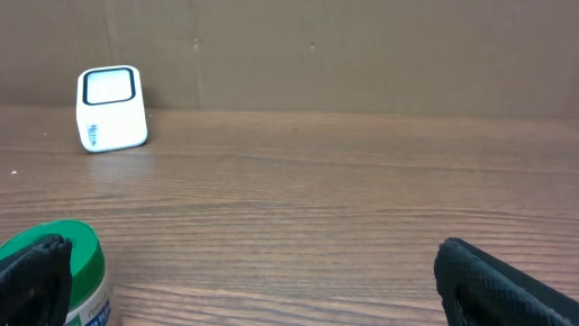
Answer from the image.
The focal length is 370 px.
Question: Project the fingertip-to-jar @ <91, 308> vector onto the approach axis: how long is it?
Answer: About 8.8 cm

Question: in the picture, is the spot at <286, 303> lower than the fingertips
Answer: Yes

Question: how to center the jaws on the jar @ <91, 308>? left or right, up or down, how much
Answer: Left by 10.9 cm; down by 13.3 cm

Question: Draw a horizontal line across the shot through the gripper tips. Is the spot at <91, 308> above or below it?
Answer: Below

